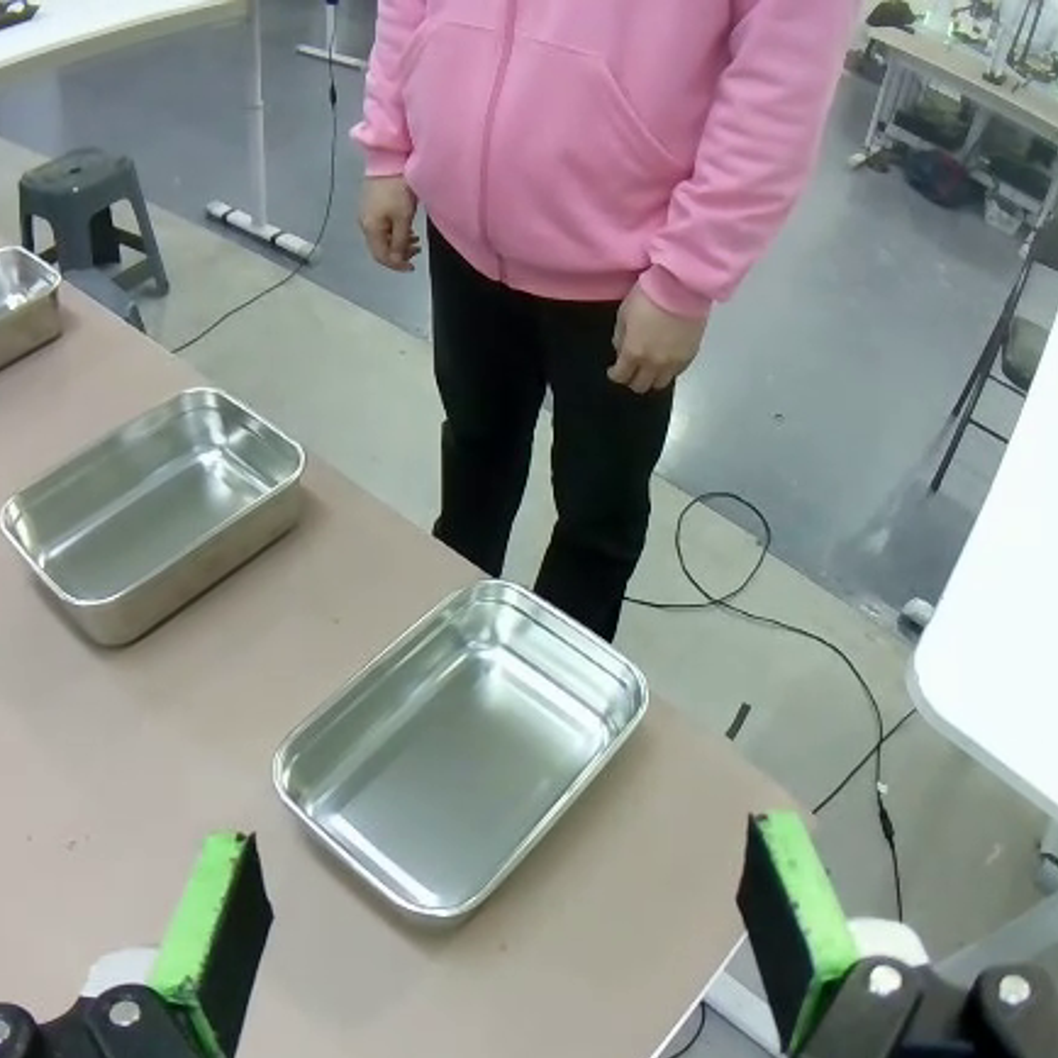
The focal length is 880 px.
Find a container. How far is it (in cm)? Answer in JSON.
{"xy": [181, 493], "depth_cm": 60.4}
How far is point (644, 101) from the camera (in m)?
0.684
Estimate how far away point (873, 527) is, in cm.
194.5
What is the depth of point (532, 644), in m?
0.513
